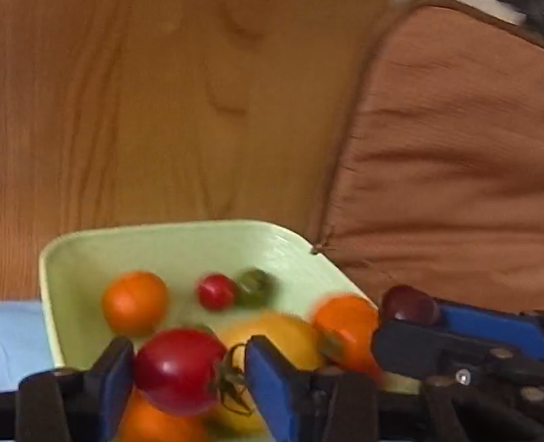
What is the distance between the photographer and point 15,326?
0.893 ft

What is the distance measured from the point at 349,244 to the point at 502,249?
0.18m

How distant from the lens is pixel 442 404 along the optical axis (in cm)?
8.8

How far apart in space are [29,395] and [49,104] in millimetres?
243

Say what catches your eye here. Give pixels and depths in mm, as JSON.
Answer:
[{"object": "tomato", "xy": [178, 370], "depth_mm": 141}, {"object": "green bowl", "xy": [77, 261], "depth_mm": 285}]

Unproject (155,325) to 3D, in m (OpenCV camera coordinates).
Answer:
(-0.067, 0.061, 0.282)

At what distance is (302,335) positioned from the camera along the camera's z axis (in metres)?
0.23

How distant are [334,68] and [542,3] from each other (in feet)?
0.74

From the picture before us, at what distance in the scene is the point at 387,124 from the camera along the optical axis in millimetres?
368

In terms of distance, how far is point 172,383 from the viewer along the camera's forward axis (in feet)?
0.46

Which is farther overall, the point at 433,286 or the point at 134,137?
the point at 433,286

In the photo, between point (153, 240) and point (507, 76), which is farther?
point (507, 76)

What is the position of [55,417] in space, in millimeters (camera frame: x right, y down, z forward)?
(-37, 35, 78)

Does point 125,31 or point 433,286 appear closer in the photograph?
point 125,31

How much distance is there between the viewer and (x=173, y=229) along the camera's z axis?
0.32 meters

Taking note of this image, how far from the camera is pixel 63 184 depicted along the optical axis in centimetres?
31.9

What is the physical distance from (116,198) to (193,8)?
5.64 inches

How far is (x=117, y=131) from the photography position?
31.4 cm
